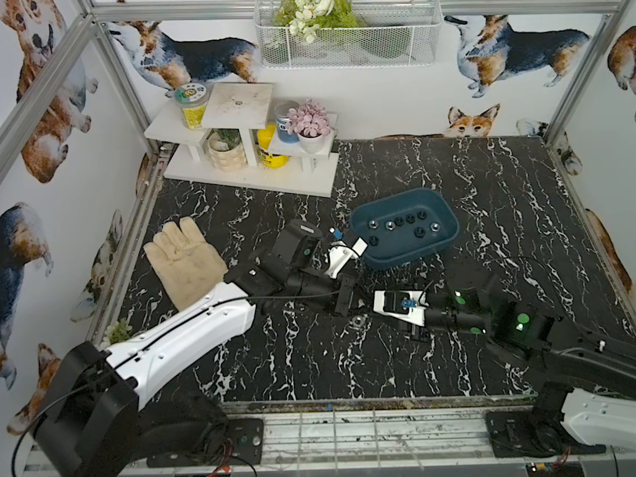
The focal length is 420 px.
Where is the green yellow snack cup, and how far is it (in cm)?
(192, 97), 99.5 cm
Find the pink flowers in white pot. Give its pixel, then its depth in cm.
(309, 121), 91.5 cm
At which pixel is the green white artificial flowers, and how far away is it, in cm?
(318, 1), 78.7 cm
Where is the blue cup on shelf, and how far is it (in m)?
(281, 108), 0.985 m
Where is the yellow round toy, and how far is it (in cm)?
(265, 135), 106.5 cm
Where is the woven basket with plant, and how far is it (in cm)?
(227, 153), 110.5 cm
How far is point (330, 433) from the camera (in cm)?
76.4
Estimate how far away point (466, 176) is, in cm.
115.9
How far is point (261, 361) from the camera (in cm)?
84.6
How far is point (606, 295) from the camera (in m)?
0.93
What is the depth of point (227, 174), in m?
1.14
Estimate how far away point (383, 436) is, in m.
0.76
